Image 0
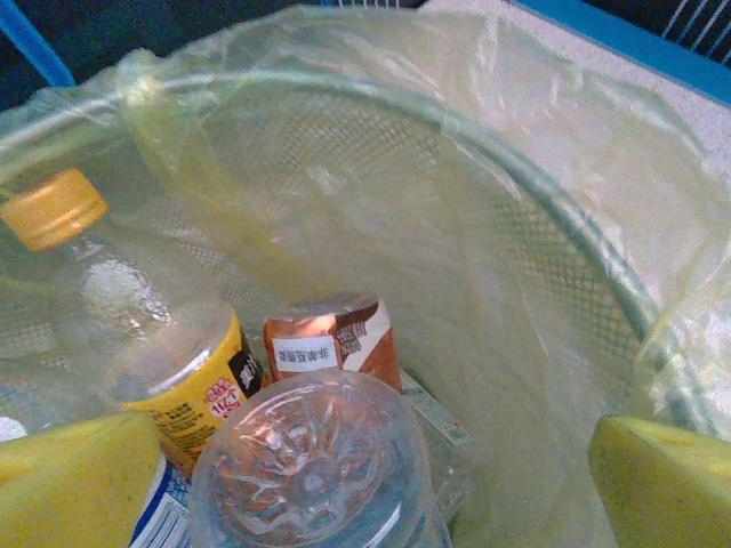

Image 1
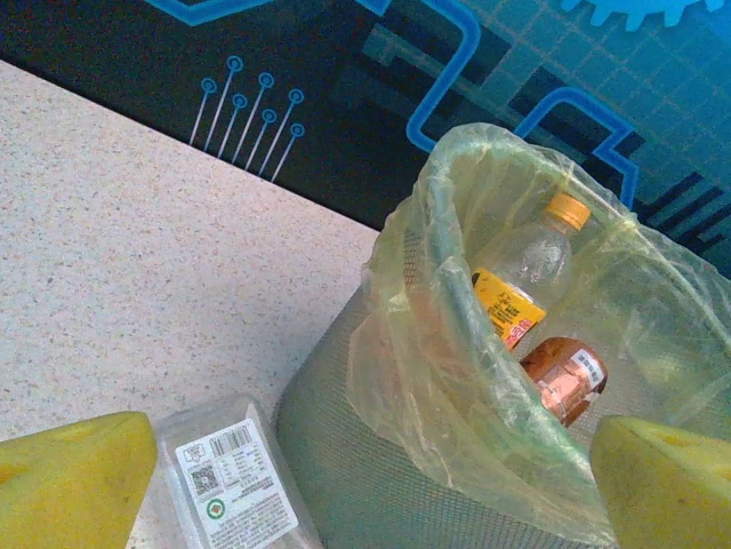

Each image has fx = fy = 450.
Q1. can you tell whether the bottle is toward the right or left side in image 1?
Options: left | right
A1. right

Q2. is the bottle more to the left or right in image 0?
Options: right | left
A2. left

